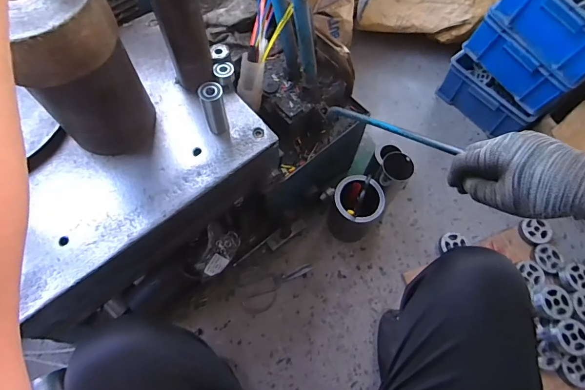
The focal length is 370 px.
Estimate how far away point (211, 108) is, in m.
0.566
